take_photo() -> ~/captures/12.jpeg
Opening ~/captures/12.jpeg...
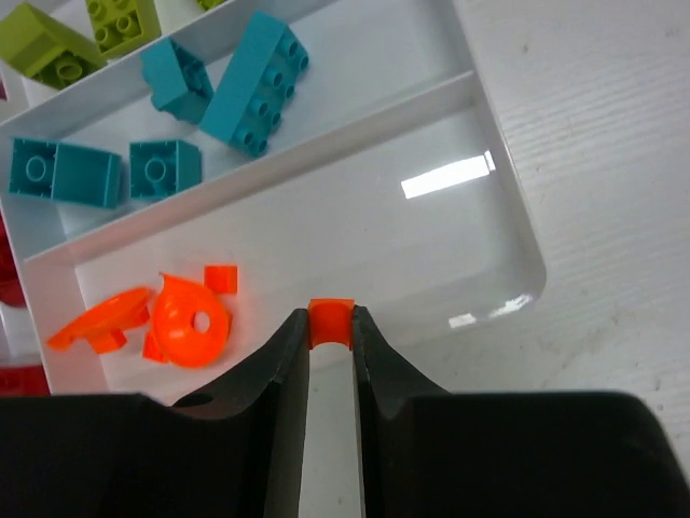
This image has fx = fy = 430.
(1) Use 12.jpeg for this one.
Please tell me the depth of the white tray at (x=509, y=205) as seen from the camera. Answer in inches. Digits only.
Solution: 8.1
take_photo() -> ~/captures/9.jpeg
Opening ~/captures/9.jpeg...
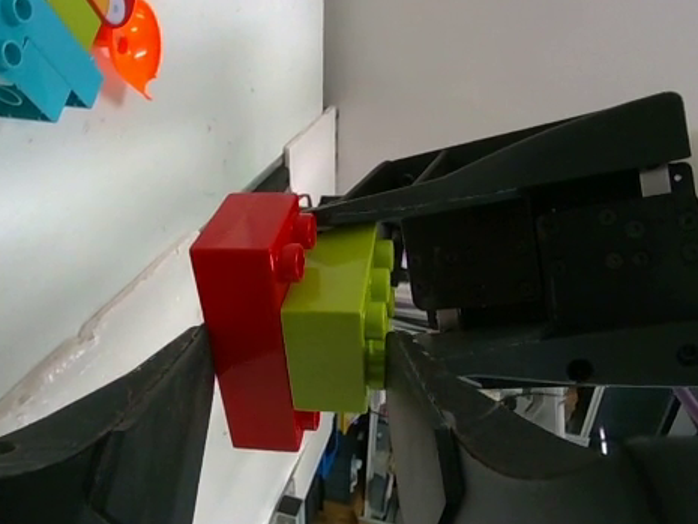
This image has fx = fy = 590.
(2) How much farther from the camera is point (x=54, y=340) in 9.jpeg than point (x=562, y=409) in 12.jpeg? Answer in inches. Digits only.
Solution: 11.2
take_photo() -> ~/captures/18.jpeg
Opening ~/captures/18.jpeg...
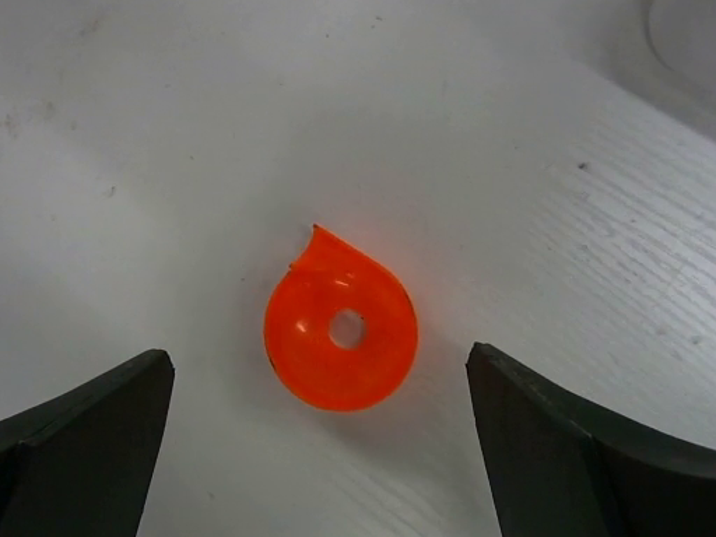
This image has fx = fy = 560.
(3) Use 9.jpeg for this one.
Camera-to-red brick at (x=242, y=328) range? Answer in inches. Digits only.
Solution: 5.5
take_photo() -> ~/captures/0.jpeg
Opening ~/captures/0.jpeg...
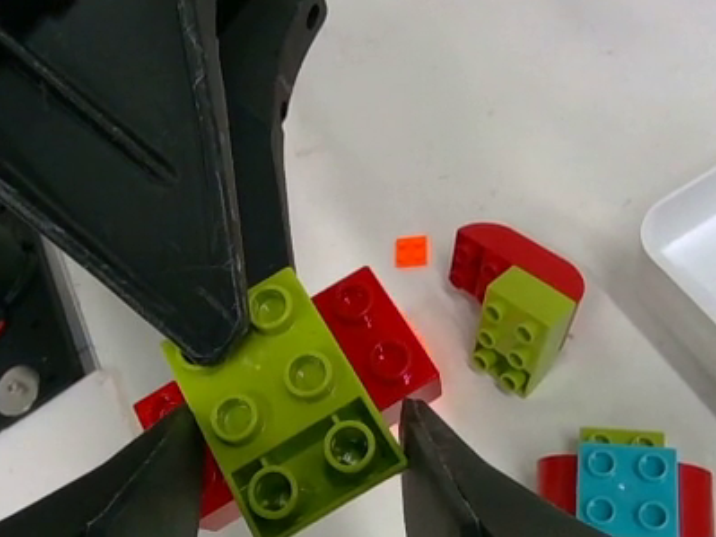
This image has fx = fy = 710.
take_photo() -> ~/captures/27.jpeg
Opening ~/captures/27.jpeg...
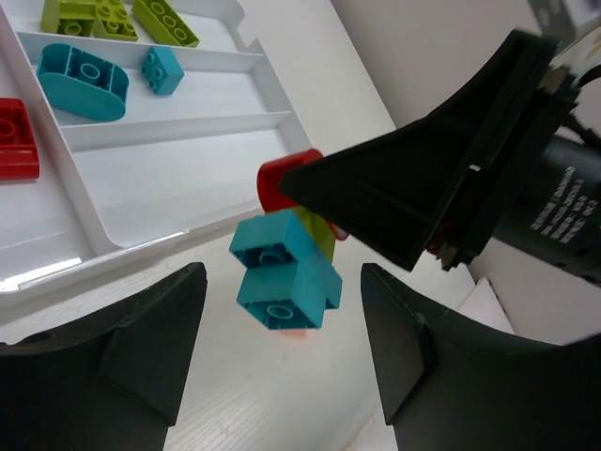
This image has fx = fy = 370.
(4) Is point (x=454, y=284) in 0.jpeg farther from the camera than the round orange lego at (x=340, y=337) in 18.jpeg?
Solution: Yes.
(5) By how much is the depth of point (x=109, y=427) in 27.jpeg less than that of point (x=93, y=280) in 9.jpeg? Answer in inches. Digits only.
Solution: 10.7
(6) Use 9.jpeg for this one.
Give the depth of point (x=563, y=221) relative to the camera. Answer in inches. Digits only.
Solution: 8.1
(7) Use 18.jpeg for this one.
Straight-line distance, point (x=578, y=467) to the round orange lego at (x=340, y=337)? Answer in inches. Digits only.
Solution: 4.1
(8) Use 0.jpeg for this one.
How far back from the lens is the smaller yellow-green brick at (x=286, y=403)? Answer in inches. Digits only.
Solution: 5.2
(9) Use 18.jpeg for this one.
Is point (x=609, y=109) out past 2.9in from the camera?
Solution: Yes.
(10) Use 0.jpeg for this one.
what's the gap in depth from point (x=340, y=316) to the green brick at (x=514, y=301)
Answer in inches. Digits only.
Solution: 5.3
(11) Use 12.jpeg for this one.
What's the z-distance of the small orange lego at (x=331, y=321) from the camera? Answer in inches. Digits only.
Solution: 5.7
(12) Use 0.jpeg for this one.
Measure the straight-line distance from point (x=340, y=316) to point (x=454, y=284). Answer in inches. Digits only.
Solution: 7.3
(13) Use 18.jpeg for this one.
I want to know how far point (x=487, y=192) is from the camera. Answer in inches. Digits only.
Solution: 6.9
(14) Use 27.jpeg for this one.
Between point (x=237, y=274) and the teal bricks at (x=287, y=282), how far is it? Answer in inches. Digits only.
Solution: 7.7
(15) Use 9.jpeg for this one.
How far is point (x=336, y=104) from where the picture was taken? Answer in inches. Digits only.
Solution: 31.1
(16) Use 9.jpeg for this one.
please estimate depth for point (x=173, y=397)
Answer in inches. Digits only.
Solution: 4.1
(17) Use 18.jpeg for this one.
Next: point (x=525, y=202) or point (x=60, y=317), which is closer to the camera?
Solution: point (x=525, y=202)
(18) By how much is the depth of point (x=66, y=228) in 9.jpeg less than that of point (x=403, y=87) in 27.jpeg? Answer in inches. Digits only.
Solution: 15.4
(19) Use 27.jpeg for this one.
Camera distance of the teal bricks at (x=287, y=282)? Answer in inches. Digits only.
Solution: 6.7
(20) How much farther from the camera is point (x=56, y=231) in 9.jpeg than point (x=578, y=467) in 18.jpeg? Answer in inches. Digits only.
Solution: 8.9
